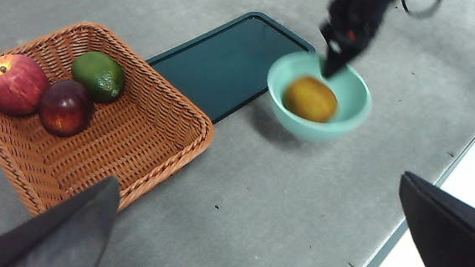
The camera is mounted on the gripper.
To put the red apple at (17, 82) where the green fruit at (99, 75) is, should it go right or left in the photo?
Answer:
Right.
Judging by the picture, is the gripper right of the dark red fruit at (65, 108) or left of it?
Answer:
Right.
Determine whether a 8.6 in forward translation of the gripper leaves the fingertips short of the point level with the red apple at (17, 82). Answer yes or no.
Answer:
Yes.
